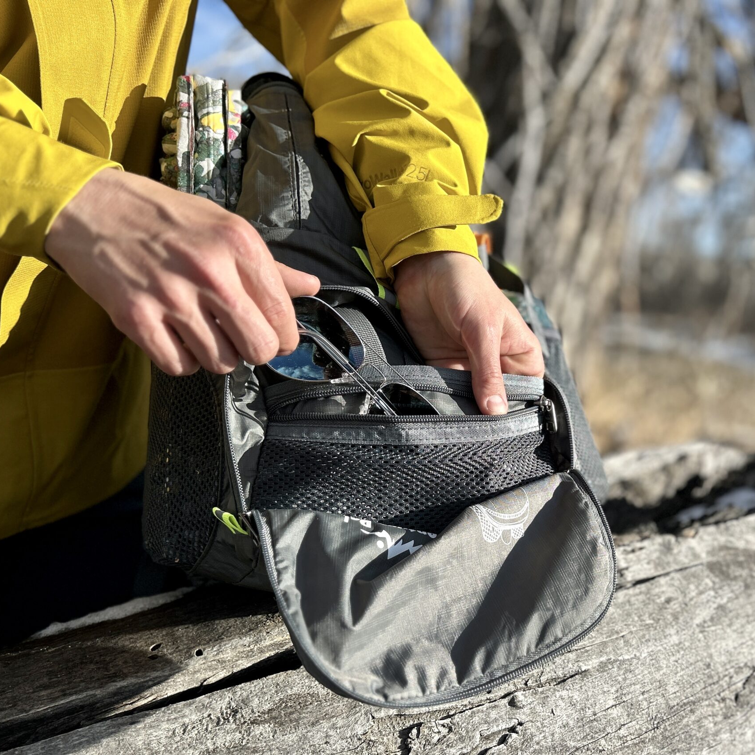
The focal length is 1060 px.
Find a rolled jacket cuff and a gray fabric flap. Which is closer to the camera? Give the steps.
Rolled jacket cuff: at (424, 228), depth ≈ 72.0 cm
Gray fabric flap: at (440, 592), depth ≈ 63.7 cm
Comparison: 63.7 < 72.0
Answer: gray fabric flap
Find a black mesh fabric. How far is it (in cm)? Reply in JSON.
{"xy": [396, 478], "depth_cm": 66.0}
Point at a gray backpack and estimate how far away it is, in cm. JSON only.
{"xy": [379, 487], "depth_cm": 65.7}
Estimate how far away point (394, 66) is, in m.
0.77
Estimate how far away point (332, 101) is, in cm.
77.0
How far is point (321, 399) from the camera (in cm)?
66.0
